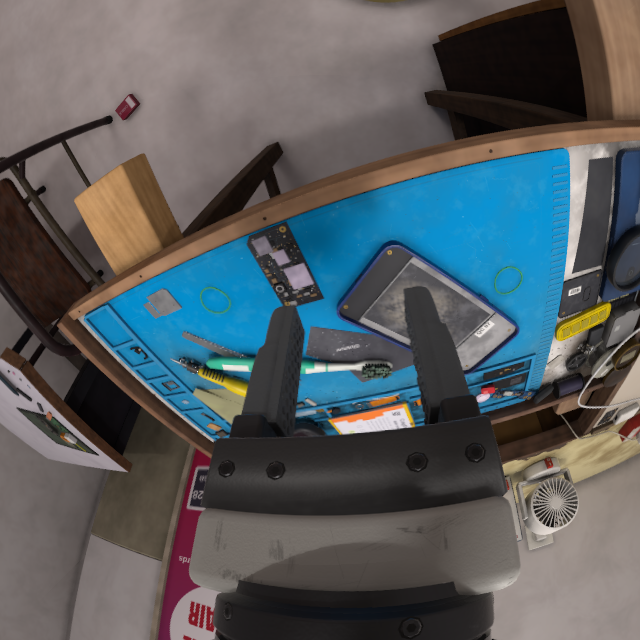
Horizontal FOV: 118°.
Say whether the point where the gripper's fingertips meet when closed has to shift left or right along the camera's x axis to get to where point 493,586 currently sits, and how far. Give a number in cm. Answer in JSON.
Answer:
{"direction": "right", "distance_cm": 1.8}

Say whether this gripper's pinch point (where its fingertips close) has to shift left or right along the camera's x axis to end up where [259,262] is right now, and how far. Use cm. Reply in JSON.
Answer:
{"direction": "left", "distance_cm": 5.6}

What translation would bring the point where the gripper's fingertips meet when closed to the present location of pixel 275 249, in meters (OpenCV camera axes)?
(-0.044, -0.044, 0.078)

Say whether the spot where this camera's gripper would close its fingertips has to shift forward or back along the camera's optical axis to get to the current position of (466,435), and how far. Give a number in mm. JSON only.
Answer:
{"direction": "back", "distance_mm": 69}

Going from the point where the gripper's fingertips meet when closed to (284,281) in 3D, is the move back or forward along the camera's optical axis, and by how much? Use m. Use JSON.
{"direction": "forward", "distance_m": 0.097}

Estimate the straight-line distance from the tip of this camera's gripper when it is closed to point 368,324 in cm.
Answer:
12.2

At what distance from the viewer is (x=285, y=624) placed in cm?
3.1

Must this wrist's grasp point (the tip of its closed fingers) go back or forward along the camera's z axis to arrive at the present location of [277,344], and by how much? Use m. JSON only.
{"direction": "back", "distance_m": 0.018}

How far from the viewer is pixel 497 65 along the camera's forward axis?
357 mm

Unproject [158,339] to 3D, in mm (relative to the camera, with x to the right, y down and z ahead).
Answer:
(-160, 19, 279)

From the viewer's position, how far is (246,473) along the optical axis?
6.6 centimetres

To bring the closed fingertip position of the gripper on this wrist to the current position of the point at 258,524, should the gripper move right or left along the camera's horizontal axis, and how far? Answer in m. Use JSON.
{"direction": "left", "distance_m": 0.026}

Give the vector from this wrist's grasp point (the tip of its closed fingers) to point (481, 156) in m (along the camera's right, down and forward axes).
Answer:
(0.085, -0.095, 0.024)

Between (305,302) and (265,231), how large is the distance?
6.5 centimetres

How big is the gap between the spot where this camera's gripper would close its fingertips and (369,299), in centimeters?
10.5

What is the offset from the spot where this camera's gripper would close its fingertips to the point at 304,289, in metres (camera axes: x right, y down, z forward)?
(-0.025, -0.019, 0.101)

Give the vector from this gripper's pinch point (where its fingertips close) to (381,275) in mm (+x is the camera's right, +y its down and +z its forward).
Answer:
(30, -28, 87)

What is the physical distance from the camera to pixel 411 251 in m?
0.199

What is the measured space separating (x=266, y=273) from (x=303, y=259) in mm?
30

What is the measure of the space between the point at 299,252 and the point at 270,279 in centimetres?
3.2
